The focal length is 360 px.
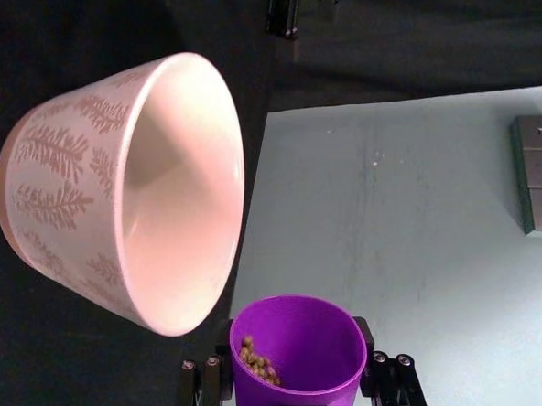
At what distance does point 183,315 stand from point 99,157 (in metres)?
0.088

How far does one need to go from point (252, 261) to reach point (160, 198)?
1.870 ft

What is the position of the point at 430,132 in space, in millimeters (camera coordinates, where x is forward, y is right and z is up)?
(825, 366, 163)

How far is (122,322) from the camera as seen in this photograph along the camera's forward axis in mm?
246

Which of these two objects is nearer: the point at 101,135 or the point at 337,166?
the point at 101,135

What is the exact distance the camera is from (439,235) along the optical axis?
2.392ft

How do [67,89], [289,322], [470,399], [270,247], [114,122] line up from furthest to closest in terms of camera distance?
[270,247] → [470,399] → [67,89] → [289,322] → [114,122]

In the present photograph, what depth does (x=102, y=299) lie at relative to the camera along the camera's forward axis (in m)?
0.138

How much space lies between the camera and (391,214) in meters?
0.765

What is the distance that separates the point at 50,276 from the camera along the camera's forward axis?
0.157m

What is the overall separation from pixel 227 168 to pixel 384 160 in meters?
0.657

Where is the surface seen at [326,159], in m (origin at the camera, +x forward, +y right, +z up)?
(0.848, 0.130, 0.102)

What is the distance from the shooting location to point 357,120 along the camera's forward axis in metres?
0.875

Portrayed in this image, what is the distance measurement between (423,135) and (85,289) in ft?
2.709

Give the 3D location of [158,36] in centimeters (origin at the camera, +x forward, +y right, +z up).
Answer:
(26.6, -8.4, 12.5)

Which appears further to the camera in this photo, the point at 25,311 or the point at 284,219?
the point at 284,219

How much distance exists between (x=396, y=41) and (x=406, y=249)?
443 mm

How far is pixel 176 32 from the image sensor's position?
29.2 cm

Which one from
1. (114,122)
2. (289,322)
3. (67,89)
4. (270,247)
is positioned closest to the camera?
(114,122)

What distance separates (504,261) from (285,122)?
0.564 metres

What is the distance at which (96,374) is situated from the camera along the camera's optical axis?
8.79 inches

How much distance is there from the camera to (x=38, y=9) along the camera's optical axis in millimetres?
168
